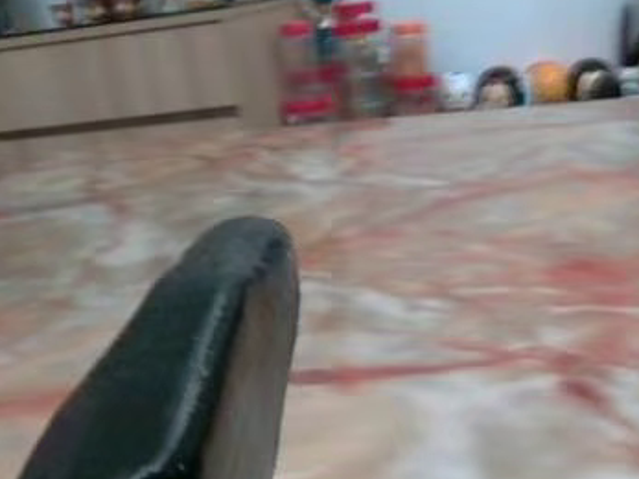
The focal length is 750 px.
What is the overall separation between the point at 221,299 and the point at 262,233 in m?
0.019

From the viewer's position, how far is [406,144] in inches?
36.02

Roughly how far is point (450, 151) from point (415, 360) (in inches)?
19.18

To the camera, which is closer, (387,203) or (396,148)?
(387,203)

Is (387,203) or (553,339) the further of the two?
(387,203)

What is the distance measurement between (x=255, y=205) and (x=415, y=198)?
0.159 metres

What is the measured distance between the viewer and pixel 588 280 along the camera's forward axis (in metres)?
0.462

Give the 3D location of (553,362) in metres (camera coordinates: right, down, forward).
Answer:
(0.121, 0.064, 0.374)

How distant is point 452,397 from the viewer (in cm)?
35.7

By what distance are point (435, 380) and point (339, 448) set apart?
0.069m

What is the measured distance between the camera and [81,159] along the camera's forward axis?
1.096 metres

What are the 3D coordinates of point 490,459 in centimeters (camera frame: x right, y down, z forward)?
(7.3, 9.4, 30.7)

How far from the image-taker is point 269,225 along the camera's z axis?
9.3 cm

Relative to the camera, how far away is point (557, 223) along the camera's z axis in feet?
1.875

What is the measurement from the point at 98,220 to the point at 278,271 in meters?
0.733

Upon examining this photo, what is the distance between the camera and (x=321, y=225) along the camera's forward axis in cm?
64.9

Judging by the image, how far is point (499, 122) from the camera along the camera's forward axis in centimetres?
96.9

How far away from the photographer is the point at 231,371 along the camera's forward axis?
65 mm

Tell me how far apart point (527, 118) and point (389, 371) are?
65.4cm

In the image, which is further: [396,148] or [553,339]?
[396,148]

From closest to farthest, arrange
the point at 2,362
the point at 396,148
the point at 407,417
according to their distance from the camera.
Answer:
1. the point at 407,417
2. the point at 2,362
3. the point at 396,148

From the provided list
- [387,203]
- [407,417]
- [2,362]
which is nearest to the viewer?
[407,417]

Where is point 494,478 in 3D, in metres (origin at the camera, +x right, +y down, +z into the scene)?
(0.072, 0.098, 0.295)
